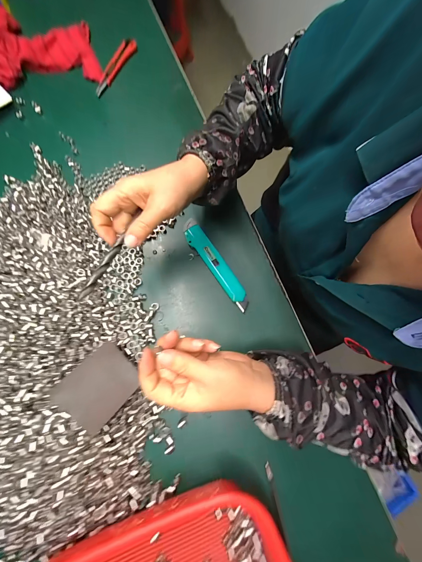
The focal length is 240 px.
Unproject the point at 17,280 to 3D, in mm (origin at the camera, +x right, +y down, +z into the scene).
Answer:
(-269, -1, 328)

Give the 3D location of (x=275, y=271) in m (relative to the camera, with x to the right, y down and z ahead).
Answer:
(0.101, -0.015, 0.368)

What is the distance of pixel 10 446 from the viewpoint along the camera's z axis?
26.9 cm

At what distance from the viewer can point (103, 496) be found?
0.279m

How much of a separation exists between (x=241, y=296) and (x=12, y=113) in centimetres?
53.3

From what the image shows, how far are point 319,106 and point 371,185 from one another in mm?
94

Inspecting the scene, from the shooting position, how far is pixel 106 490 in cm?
27.9

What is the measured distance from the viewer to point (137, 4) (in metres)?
0.615

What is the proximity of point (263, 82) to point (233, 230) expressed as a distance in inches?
7.29

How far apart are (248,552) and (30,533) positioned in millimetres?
253

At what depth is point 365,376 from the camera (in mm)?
304

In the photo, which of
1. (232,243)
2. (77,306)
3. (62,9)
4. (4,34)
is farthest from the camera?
(62,9)

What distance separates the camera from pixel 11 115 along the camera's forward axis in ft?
1.407

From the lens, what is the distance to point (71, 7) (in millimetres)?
655

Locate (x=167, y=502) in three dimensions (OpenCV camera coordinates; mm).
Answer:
(-54, 272, 288)

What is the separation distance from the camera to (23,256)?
13.52 inches

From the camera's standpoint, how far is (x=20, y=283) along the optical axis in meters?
0.326

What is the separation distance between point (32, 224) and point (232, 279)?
0.321 m

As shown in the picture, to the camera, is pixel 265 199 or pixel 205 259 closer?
pixel 205 259

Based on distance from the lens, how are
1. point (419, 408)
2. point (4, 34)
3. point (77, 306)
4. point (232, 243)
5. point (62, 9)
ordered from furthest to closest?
point (62, 9), point (4, 34), point (232, 243), point (77, 306), point (419, 408)

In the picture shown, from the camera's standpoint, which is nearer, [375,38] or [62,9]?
[375,38]

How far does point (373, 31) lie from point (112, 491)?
1.624ft

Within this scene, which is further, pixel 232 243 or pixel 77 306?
pixel 232 243
